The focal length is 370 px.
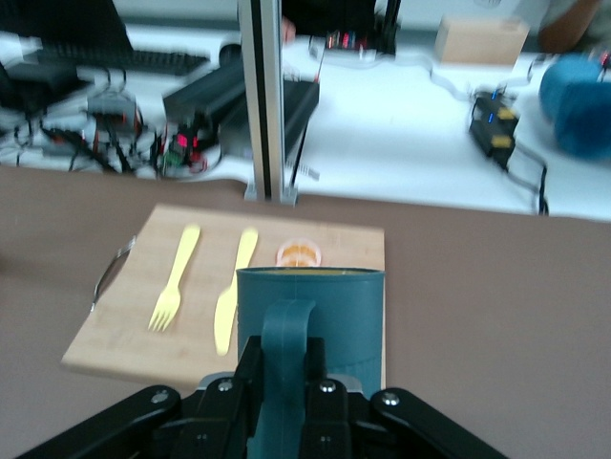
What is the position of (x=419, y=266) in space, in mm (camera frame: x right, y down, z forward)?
(146, 43, 487)

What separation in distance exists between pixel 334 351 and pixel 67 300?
40.9cm

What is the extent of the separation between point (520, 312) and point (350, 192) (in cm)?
29.4

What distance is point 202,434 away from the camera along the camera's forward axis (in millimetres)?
88

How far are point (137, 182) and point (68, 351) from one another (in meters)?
0.30

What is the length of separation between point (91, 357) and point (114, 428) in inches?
13.27

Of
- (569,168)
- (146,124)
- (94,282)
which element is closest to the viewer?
(94,282)

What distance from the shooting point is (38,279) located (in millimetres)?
461

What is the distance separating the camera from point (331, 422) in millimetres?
93

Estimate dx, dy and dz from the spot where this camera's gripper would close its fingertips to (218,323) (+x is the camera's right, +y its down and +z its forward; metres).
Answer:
(-0.088, 0.036, 0.238)

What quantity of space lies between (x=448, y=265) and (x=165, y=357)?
1.181 ft

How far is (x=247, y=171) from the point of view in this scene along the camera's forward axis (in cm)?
64.0

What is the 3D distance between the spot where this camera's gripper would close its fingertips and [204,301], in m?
0.28

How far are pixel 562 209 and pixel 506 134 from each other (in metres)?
0.18

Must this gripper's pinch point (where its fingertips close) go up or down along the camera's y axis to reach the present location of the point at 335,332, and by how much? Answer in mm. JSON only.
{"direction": "up", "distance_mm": 18}

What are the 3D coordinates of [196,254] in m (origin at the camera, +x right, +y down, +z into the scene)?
(-0.143, 0.027, 0.471)

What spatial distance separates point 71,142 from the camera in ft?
2.04

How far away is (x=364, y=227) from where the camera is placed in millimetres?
534

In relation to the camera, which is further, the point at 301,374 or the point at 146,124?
the point at 146,124

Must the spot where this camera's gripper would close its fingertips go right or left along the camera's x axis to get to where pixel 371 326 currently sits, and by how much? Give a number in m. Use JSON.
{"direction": "right", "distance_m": 0.040}

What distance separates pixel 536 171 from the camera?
0.65 metres

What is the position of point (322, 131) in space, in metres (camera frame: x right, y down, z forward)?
(0.027, -0.202, 0.734)

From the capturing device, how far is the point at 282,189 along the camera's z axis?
55.4 centimetres

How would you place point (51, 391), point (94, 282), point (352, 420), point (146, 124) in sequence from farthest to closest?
point (146, 124) > point (94, 282) > point (51, 391) > point (352, 420)

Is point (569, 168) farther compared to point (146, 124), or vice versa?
point (146, 124)

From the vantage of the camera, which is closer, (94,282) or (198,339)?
(198,339)

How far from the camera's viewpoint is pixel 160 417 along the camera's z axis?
0.10 m
